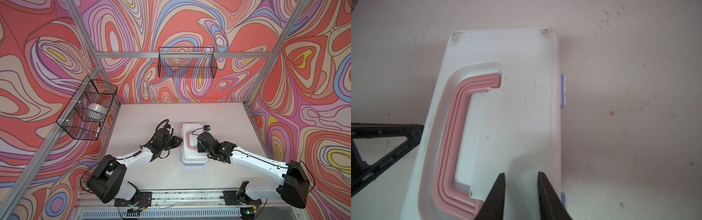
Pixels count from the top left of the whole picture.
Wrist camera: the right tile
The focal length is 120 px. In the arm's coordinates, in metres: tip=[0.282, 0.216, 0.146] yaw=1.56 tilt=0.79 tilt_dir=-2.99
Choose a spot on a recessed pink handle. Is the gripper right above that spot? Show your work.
Recessed pink handle: pixel (450, 142)
Going straight down, the gripper lands at: (519, 178)
Gap right in the picture ~ -0.068 m
Gap up in the picture ~ 0.027 m
Picture right, in the arm's axes = (cos(yaw), sin(yaw)) = (cos(1.56), sin(1.56)) = (0.011, 1.000)
Picture up, in the arm's axes = (-sin(yaw), cos(yaw)) = (-1.000, 0.011)
Move = gap right * picture right + gap up * picture up = -0.068 * (0.011, 1.000) + 0.027 * (-1.000, 0.011) = (-0.028, -0.068) m
Goal = tip + move = (0.282, 0.216) + (-0.028, -0.068) = (0.254, 0.148) m
Distance to move = sqrt((-0.028)**2 + (-0.068)**2) = 0.074 m
Lined up (within 0.02 m)? 0.074 >= 0.02, so no
